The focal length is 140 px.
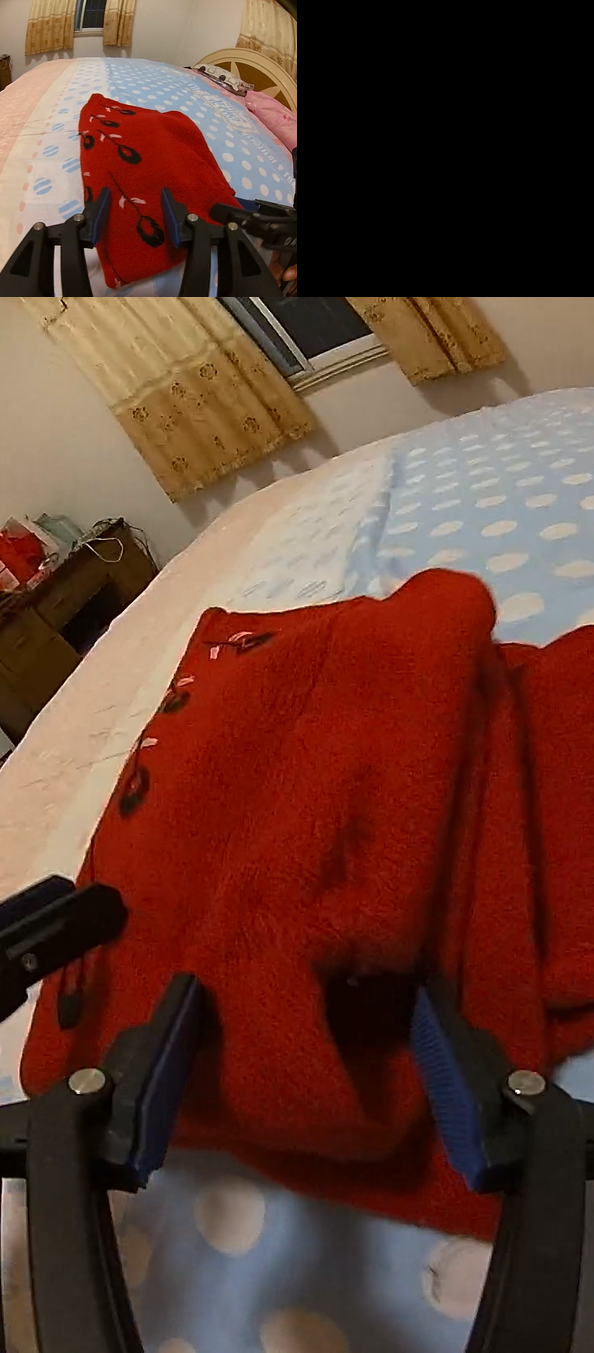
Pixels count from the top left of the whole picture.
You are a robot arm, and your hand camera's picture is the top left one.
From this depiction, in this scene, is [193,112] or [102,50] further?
[102,50]

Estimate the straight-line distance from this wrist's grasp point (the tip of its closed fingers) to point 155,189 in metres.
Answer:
0.02

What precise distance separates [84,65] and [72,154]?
2.438 feet

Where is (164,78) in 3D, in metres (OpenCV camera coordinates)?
(0.094, -0.368, 0.675)

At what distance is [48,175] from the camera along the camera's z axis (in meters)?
0.17

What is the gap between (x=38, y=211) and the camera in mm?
125

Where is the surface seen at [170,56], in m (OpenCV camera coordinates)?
(0.410, -1.546, 1.975)

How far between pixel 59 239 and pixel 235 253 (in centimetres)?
9.8

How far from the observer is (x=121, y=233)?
10.1 cm

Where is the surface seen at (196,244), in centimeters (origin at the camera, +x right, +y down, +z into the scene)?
(2.5, 4.6, 5.5)

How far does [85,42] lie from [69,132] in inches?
80.60

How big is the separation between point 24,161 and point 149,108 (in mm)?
326

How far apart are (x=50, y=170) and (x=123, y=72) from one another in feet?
2.00

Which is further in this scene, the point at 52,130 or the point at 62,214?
the point at 52,130

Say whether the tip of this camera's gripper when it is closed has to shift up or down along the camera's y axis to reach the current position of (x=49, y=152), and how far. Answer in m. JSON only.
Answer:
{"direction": "up", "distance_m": 0.038}

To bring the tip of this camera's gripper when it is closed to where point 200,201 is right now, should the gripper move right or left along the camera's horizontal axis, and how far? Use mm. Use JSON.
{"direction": "right", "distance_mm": 69}

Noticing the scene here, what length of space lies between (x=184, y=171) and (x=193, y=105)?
1.255 feet

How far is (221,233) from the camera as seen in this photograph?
6.6cm

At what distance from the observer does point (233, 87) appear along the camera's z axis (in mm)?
938

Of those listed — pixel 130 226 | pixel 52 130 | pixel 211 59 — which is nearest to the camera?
pixel 130 226

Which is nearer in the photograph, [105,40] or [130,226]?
[130,226]

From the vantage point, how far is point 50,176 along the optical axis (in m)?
0.17

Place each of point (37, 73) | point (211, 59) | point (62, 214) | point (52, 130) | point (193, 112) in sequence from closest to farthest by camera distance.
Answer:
1. point (62, 214)
2. point (52, 130)
3. point (193, 112)
4. point (37, 73)
5. point (211, 59)

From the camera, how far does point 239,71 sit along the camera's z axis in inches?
43.64

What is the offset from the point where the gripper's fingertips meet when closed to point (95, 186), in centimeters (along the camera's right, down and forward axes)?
(-3.9, -0.6, 0.0)

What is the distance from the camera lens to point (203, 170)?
158 millimetres

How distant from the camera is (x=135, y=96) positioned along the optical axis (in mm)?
422
